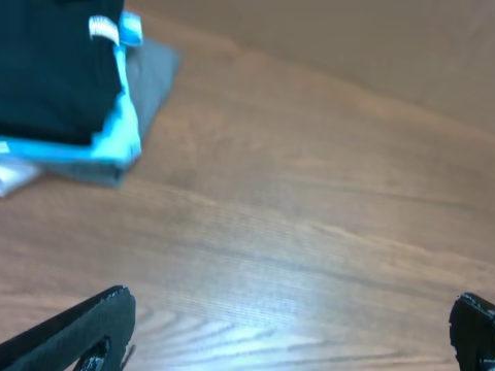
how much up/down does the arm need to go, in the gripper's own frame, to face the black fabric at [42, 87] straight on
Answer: 0.015 metres up
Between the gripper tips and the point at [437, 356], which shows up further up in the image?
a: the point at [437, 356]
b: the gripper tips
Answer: b
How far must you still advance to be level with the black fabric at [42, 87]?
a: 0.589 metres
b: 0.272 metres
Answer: b
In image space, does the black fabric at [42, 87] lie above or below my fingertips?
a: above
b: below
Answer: a
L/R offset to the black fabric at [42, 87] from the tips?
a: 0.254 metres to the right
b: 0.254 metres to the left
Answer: b
